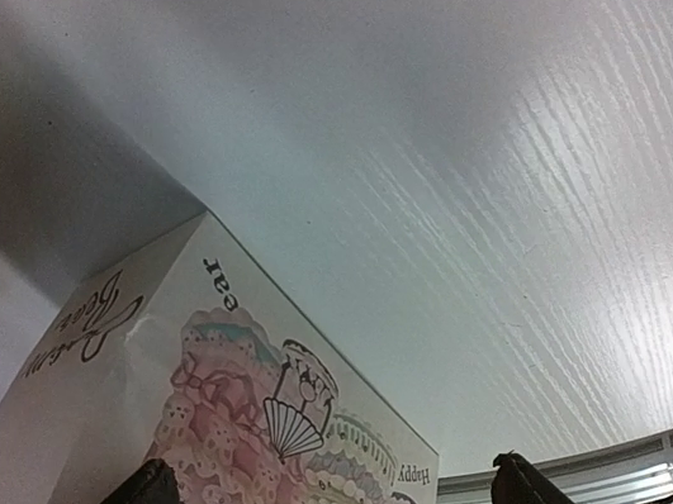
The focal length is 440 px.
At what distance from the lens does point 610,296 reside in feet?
0.444

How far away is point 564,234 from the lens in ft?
0.405

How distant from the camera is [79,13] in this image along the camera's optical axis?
0.103 metres

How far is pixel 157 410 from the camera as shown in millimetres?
102

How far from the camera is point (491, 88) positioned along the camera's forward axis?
100mm

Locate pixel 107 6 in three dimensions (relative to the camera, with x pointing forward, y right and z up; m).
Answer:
(0.101, -0.066, 0.072)

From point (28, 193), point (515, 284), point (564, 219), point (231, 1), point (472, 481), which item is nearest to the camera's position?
point (231, 1)

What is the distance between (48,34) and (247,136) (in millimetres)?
79

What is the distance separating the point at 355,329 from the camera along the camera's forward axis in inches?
6.88

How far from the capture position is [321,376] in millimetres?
169

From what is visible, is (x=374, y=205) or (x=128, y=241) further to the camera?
(x=128, y=241)

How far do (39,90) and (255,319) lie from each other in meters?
0.116

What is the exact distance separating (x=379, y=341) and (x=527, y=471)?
0.101m

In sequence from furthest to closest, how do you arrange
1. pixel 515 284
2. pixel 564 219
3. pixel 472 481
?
pixel 472 481
pixel 515 284
pixel 564 219

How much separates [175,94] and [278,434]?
0.370 feet

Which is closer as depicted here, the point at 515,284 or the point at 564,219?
the point at 564,219

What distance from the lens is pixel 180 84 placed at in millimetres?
116

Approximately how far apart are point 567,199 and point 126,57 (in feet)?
0.451

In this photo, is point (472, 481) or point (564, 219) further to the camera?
point (472, 481)

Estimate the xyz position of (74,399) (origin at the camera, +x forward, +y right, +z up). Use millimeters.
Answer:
(100, -72, -40)

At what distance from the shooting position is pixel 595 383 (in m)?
0.171

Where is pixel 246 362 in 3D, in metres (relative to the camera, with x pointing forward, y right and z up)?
(0.136, -0.029, -0.036)

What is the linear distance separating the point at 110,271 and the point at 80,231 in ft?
0.081
